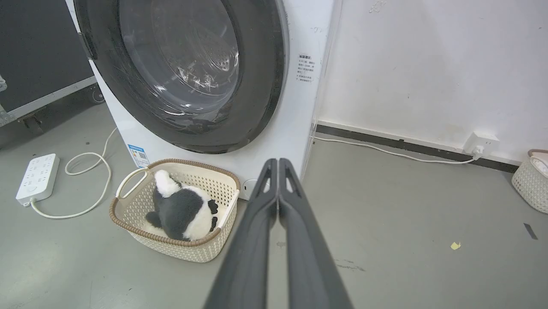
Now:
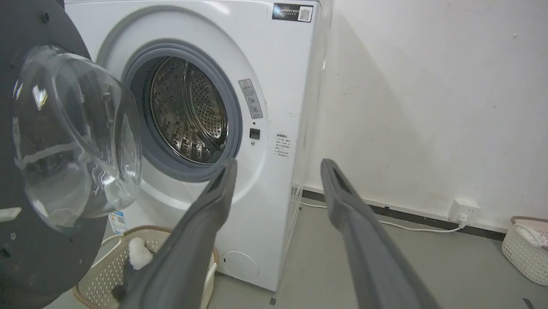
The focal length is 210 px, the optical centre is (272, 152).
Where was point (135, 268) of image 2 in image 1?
[165, 196]
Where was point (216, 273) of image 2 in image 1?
[239, 199]
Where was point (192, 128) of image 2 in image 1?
[199, 61]
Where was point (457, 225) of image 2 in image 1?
[471, 157]
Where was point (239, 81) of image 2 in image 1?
out of view
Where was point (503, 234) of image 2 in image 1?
[516, 167]
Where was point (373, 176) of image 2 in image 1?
[392, 108]
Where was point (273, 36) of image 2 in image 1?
out of view
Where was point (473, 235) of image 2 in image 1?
[485, 167]
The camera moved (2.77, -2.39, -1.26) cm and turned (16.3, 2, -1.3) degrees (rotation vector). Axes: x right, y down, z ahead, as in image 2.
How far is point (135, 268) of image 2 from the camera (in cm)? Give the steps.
Match in image 1: (165, 196)
Lens distortion: small
Without the rotation = (165, 196) rotated by (-16.3, -2, 1.3) degrees = (141, 263)
Parallax in x = 141 - 135 = 6 px, too small to triangulate
Depth by eye ~ 52.6 cm
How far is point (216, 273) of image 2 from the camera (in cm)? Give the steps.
Match in image 1: (239, 199)
Lens distortion: small
Without the rotation = (239, 199) rotated by (-16.3, -2, 1.3) degrees = (225, 268)
Parallax in x = 225 - 216 = 9 px, too small to triangulate
Depth by eye ~ 66.2 cm
